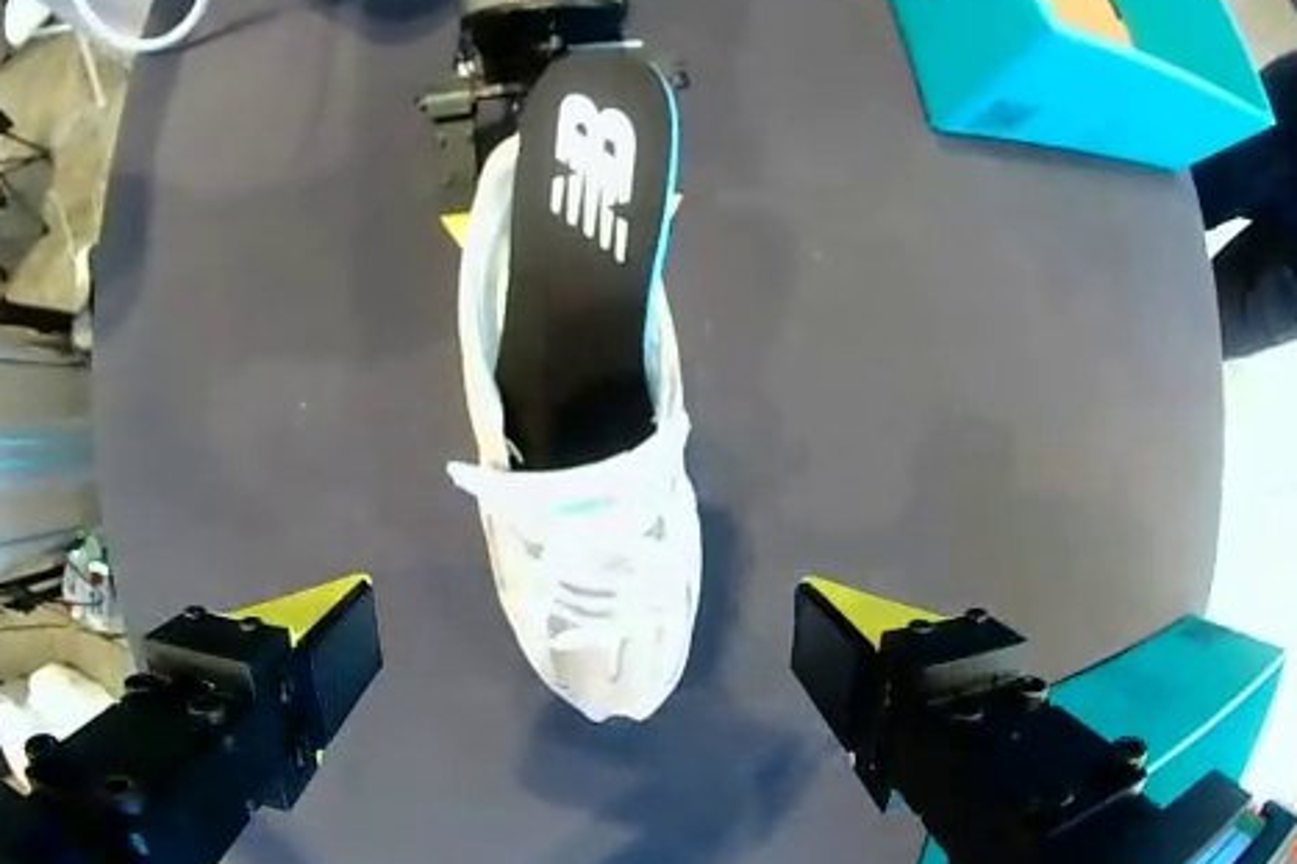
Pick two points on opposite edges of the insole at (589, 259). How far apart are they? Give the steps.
Real size ~ 5.3 cm
Edges: (511, 252), (660, 266)
Size in the image = sqrt((660 - 511)**2 + (266 - 252)**2) = 150 px
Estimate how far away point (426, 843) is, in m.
0.32
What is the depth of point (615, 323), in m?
0.20
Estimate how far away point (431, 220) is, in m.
0.34
